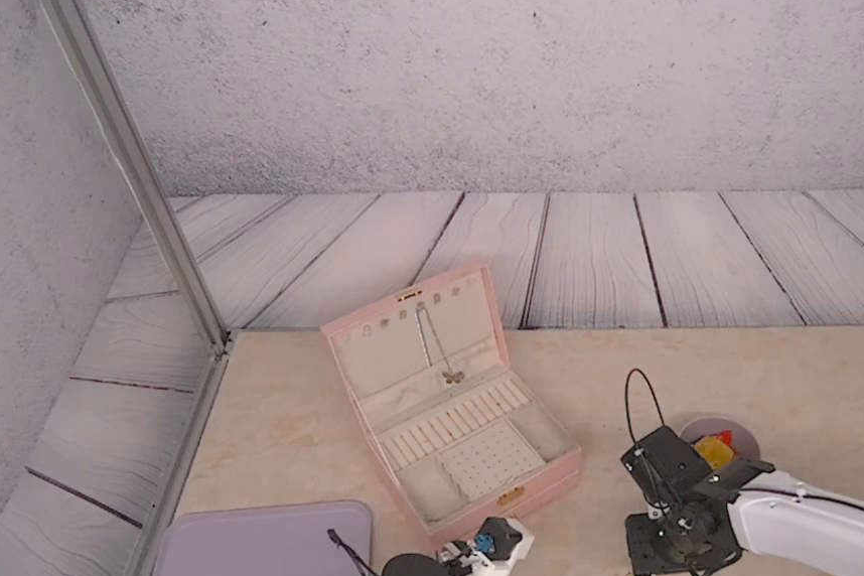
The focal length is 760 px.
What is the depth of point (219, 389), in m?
1.174
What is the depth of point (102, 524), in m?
0.952
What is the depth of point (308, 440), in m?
1.105
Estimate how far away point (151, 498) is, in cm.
108.5
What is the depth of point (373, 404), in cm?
100.3
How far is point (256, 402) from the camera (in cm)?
115.7
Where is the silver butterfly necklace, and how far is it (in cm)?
(422, 312), 97.8 cm
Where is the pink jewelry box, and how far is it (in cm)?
(455, 438), 101.8 cm
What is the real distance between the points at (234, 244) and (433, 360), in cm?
38.1
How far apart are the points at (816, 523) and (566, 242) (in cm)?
66.2
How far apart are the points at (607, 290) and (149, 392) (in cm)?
69.3
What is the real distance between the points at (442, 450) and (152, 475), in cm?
44.0
